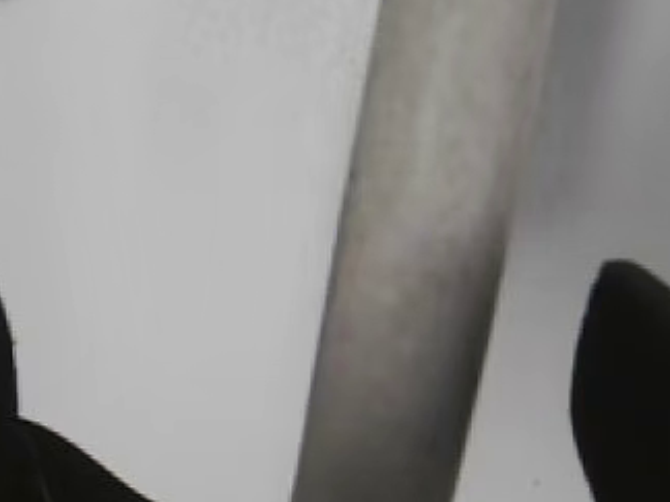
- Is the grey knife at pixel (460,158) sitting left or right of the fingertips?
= right
